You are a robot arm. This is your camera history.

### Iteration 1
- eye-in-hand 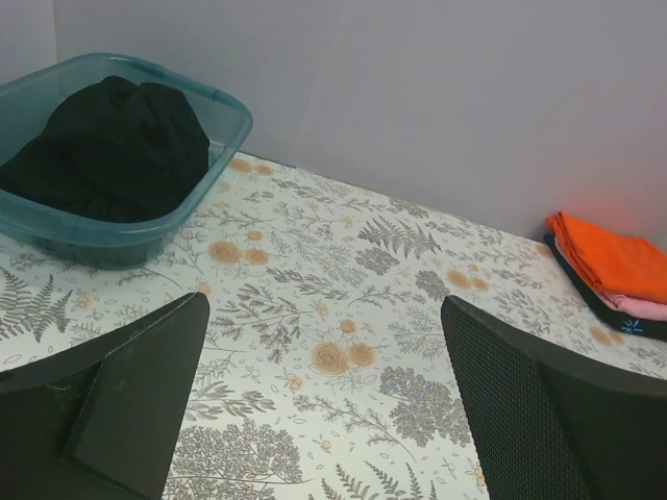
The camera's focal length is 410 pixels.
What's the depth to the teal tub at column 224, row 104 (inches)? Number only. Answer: 24.3
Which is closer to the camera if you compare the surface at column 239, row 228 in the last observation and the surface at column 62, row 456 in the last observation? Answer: surface at column 62, row 456 in the last observation
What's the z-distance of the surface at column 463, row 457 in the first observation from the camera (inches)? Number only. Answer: 16.2

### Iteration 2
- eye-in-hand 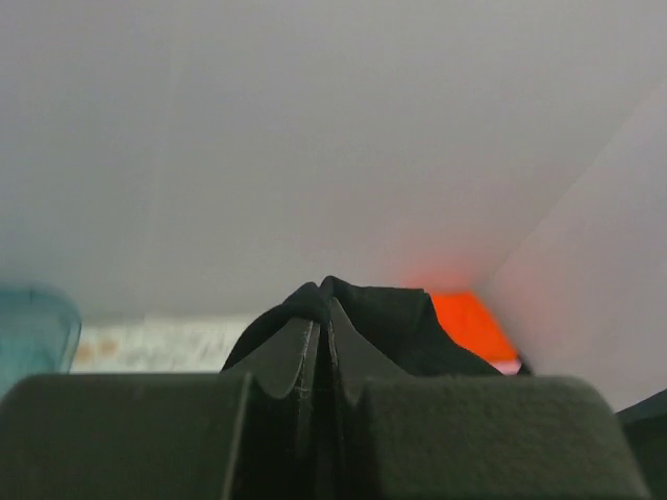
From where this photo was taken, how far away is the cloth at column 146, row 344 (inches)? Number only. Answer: 28.2

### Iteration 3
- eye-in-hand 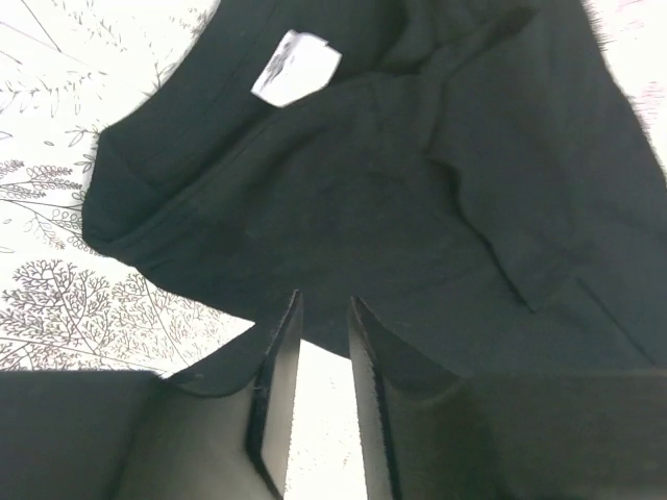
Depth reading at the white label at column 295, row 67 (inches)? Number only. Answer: 7.2

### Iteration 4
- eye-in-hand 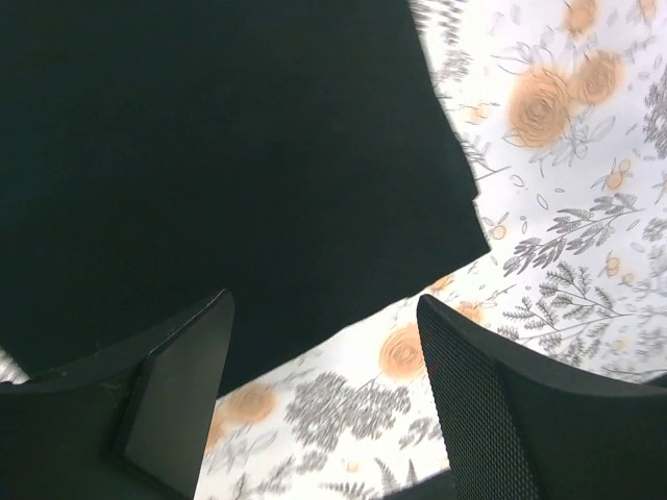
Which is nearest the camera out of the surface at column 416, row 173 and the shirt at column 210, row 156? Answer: shirt at column 210, row 156
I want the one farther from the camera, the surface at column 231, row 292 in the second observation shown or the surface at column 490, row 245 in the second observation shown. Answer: surface at column 490, row 245 in the second observation shown
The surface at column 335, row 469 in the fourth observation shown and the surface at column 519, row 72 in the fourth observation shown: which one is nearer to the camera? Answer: surface at column 519, row 72 in the fourth observation shown
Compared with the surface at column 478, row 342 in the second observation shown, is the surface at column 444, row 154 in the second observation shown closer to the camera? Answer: yes
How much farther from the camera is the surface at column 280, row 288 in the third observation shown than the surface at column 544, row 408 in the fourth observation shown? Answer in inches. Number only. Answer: 6.0
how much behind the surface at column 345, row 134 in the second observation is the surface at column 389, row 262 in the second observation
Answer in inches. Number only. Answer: 9.5
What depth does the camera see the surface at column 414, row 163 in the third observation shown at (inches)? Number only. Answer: 8.6
